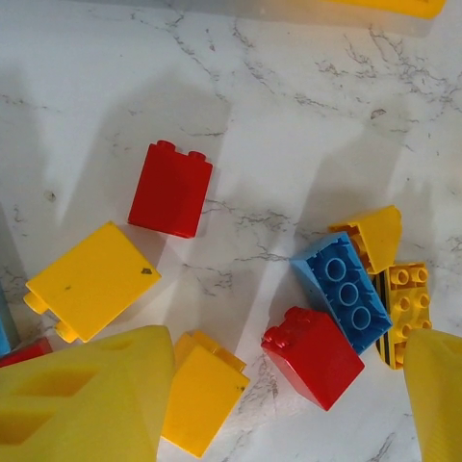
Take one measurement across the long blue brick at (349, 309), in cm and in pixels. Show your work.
Real size ≈ 6.6 cm
Opposite edges: (315, 243), (368, 346)
Apparent size = √((368 − 315)² + (346 − 243)²) = 116 px
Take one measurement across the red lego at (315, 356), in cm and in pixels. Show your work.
Real size ≈ 4.8 cm
Opposite edges: (285, 319), (344, 391)
Apparent size = √((344 − 285)² + (391 − 319)²) = 93 px
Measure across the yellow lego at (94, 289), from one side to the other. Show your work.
Real size ≈ 3.1 cm
Opposite edges: (64, 255), (117, 316)
Apparent size = √((117 − 64)² + (316 − 255)²) = 81 px
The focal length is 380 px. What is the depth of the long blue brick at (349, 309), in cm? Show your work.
Distance = focal length × real size ÷ apparent size = 380 × 6.6 ÷ 116 = 21.6 cm
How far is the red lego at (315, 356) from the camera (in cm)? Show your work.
Distance = focal length × real size ÷ apparent size = 380 × 4.8 ÷ 93 = 19.6 cm
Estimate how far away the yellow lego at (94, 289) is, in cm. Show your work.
Distance = focal length × real size ÷ apparent size = 380 × 3.1 ÷ 81 = 14.5 cm
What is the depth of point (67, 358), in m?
0.074
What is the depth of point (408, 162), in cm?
26.7
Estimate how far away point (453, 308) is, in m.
0.275
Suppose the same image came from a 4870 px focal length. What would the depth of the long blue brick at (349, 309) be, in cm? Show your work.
Distance = focal length × real size ÷ apparent size = 4870 × 6.6 ÷ 116 = 277.1 cm
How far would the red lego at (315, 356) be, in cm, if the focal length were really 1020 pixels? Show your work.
Distance = focal length × real size ÷ apparent size = 1020 × 4.8 ÷ 93 = 52.6 cm
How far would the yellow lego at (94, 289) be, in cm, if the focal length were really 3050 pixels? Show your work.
Distance = focal length × real size ÷ apparent size = 3050 × 3.1 ÷ 81 = 116.7 cm
